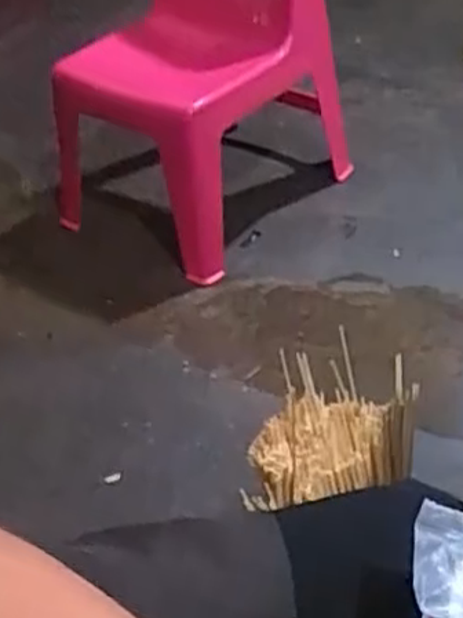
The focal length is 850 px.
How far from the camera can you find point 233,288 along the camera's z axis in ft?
4.845

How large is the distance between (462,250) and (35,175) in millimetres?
966

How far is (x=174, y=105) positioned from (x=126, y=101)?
0.105m

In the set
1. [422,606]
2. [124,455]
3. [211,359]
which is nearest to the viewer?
[422,606]

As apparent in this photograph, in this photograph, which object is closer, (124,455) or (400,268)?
(124,455)

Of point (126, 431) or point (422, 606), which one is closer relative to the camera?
point (422, 606)

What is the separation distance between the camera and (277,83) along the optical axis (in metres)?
1.579

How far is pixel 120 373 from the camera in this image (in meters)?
1.316

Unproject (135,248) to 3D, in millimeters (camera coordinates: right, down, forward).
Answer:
(-178, -112, 1610)

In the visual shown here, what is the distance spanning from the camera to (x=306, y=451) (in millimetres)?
798

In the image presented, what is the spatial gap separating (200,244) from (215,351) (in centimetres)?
19.2

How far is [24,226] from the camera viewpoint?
167.0 centimetres

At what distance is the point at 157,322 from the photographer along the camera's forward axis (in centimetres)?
146.8

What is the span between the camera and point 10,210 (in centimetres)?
165.9

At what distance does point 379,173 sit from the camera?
65.89 inches

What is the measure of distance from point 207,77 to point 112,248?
0.396 m

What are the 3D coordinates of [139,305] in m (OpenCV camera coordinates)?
(-0.159, -0.005, 1.499)

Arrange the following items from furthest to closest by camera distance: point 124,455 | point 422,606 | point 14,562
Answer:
point 124,455 → point 422,606 → point 14,562

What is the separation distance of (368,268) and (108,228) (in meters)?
0.525

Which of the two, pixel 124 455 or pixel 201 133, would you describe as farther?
pixel 201 133

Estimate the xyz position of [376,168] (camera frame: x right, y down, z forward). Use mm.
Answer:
(288, -276, 1681)

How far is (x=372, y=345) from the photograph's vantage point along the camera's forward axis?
1.390m

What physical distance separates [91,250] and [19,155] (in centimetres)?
43.5
